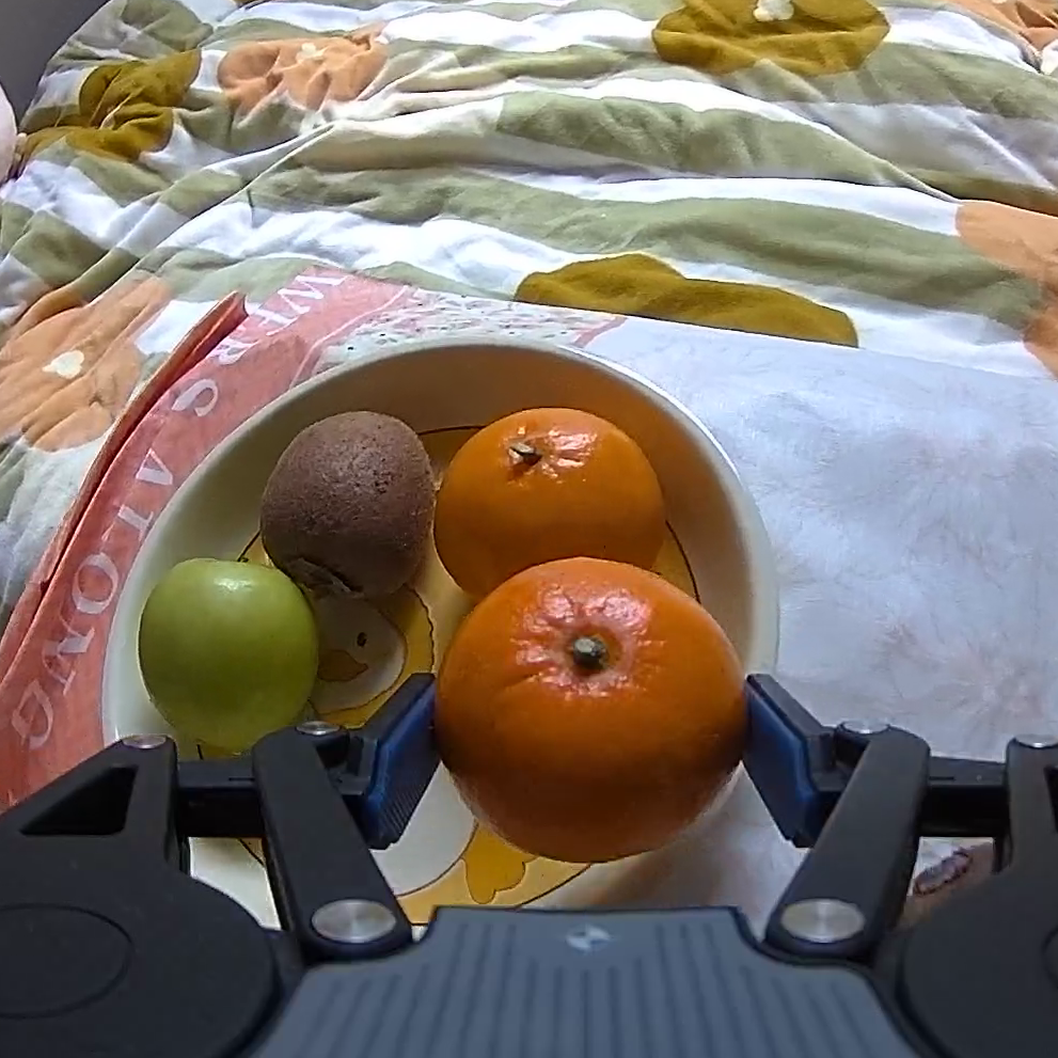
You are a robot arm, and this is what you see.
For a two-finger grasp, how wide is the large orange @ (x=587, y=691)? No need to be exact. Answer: Close to 5 cm.
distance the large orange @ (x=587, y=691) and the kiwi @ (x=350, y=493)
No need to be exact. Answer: About 13 cm apart.
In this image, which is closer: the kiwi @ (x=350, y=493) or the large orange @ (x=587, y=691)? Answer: The large orange is closest.
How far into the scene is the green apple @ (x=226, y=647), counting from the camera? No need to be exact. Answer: 20 cm from the camera.
